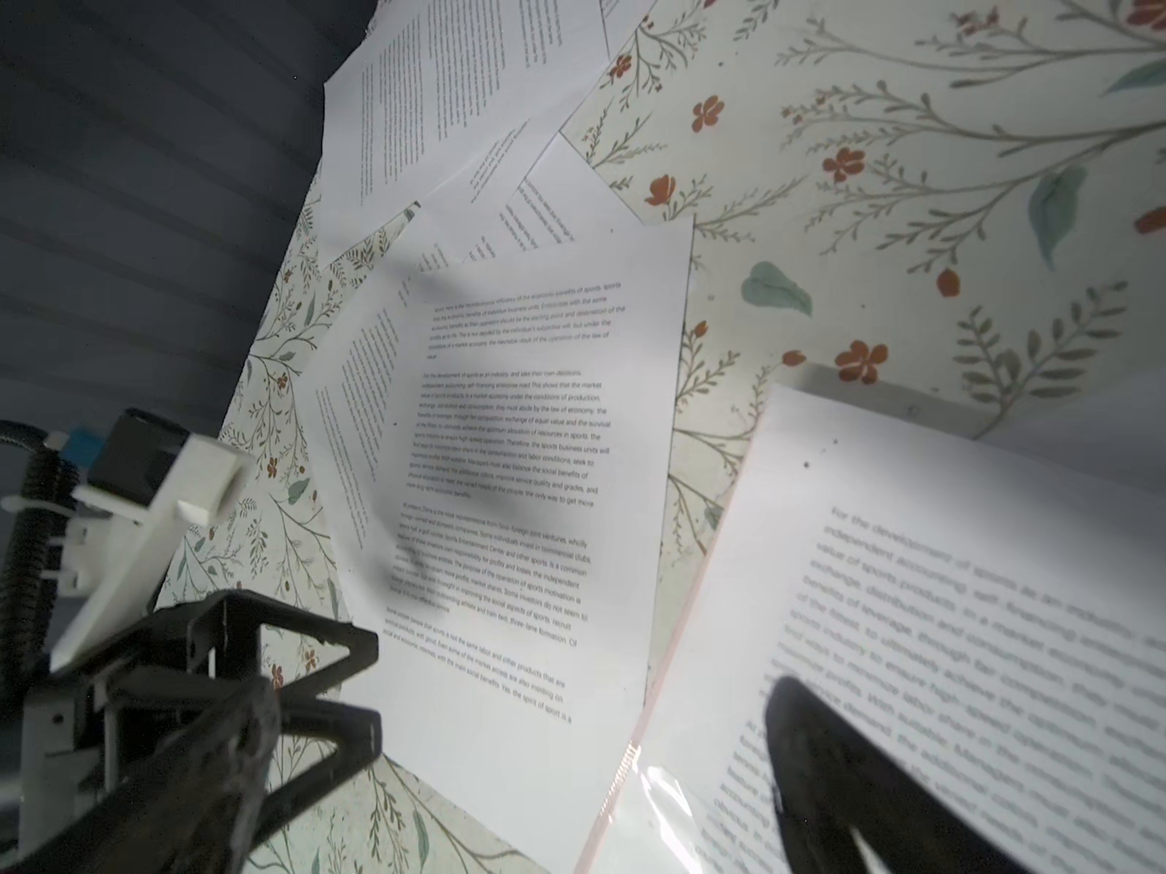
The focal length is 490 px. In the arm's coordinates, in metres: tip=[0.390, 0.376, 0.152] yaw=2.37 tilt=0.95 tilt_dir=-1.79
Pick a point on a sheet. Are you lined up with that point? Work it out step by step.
Sheet: pixel (1008, 608)
Spot straight below the gripper: (716, 641)
Error right in the image ~ 0.091 m
Error up in the image ~ 0.014 m
Image right, in the arm's axes = (cos(yaw), sin(yaw)) = (cos(2.37), sin(2.37)) = (-0.717, 0.697)
Image up, in the arm's axes = (-sin(yaw), cos(yaw)) = (-0.697, -0.717)
Move = error right * image right + error up * image up = 0.091 * (-0.717, 0.697) + 0.014 * (-0.697, -0.717) = (-0.075, 0.053) m
Target = tip + move = (0.390, 0.376) + (-0.075, 0.053) = (0.315, 0.429) m
Length of the move = sqrt((-0.075)**2 + 0.053**2) = 0.092 m
Lined up (within 0.02 m)? 0.092 >= 0.02, so no
